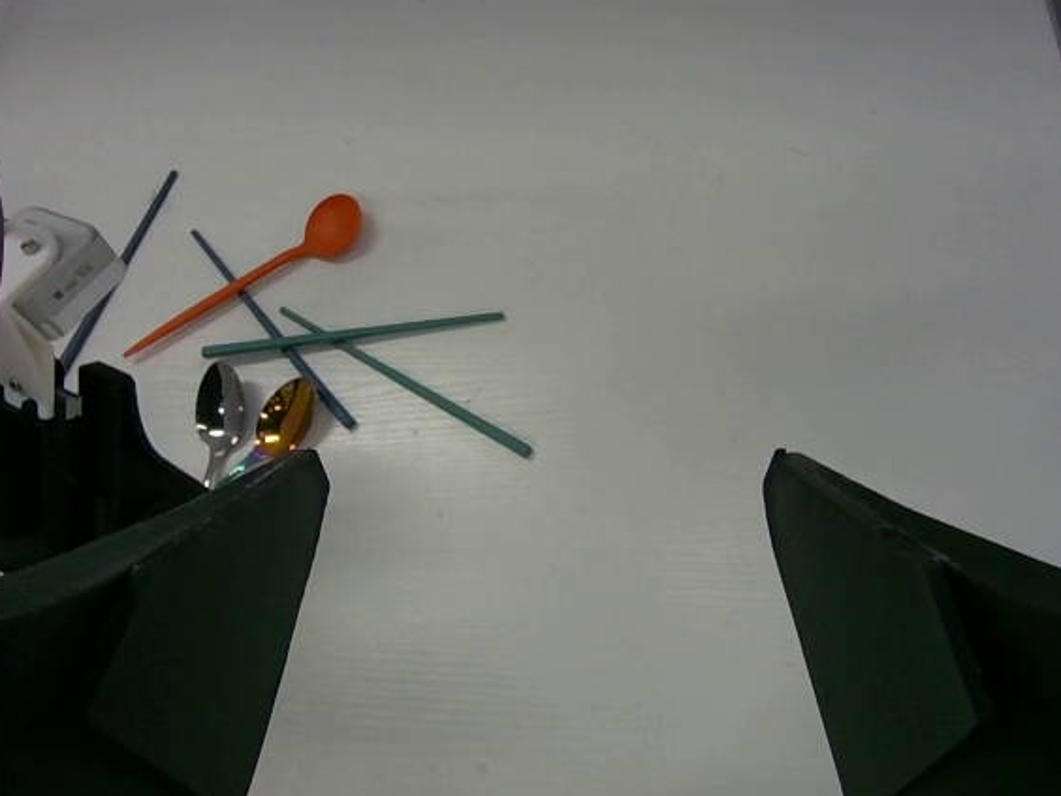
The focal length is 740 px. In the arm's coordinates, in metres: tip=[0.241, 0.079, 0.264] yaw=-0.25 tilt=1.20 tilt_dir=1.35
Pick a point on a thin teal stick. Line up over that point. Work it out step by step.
Thin teal stick: pixel (518, 446)
Spot straight below the gripper: (588, 569)
Gap right in the image ~ -0.038 m
Gap up in the image ~ 0.068 m
Image right, in the arm's axes = (cos(yaw), sin(yaw)) = (cos(-0.25), sin(-0.25)) = (0.969, -0.247)
Image up, in the arm's axes = (-sin(yaw), cos(yaw)) = (0.247, 0.969)
Move = gap right * image right + gap up * image up = -0.038 * (0.969, -0.247) + 0.068 * (0.247, 0.969) = (-0.020, 0.075) m
Target = tip + move = (0.241, 0.079) + (-0.020, 0.075) = (0.221, 0.154) m
Length of the move = sqrt((-0.020)**2 + 0.075**2) = 0.078 m
Lined up before moving (within 0.02 m)? 0.078 >= 0.02, so no
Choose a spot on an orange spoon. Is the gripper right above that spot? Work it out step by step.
Orange spoon: pixel (333, 224)
Spot straight below the gripper: (588, 569)
Gap right in the image ~ -0.156 m
Gap up in the image ~ 0.210 m
Image right, in the arm's axes = (cos(yaw), sin(yaw)) = (cos(-0.25), sin(-0.25)) = (0.969, -0.247)
Image up, in the arm's axes = (-sin(yaw), cos(yaw)) = (0.247, 0.969)
Move = gap right * image right + gap up * image up = -0.156 * (0.969, -0.247) + 0.210 * (0.247, 0.969) = (-0.099, 0.242) m
Target = tip + move = (0.241, 0.079) + (-0.099, 0.242) = (0.142, 0.321) m
Length of the move = sqrt((-0.099)**2 + 0.242**2) = 0.261 m
Lined up (within 0.02 m)? 0.261 >= 0.02, so no
